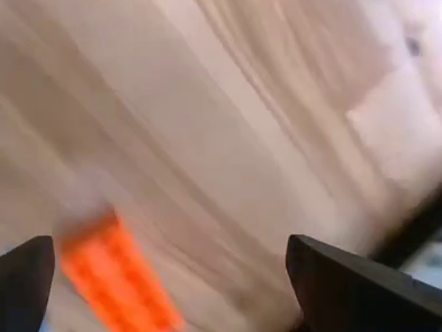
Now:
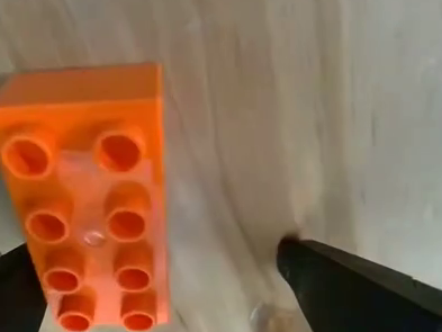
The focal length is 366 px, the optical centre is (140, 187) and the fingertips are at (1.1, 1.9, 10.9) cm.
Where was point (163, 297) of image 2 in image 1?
[174, 314]
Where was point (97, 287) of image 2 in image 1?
[136, 323]
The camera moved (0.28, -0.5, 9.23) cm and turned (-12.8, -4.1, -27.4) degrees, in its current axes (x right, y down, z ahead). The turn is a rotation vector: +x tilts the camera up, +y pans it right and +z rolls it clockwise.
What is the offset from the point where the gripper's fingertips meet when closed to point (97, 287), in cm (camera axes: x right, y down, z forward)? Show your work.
Match in image 1: (136, 323)
Lens distortion: small
Corrected for the turn = (136, 323) rotated by (12.8, 4.1, 27.4) degrees = (121, 228)
Parallax in y = 228 - 287 = -59 px
Pixels from centre = 228 - 187 = 41 px
Depth = (focal length * move down - pixels from centre * move ahead) / parallax = (366 * (-0.5) - 41 * 9.23) / (-59) = (-183 - 378.43) / (-59) = -561.43 / (-59) = 9.5 cm
Right of the camera = (x - centre x) * depth / focal length = (97 - 140) * 9.5 / 366 = -1.1 cm
Down from the camera = (y - centre y) * depth / focal length = (287 - 187) * 9.5 / 366 = 2.6 cm
Offset = (right, down, depth) - fingertips = (-1.1, 2.6, 9.5) - (1.1, 1.9, 10.9) = (-2.2, 0.7, -1.4) cm
Between the fingers? maybe
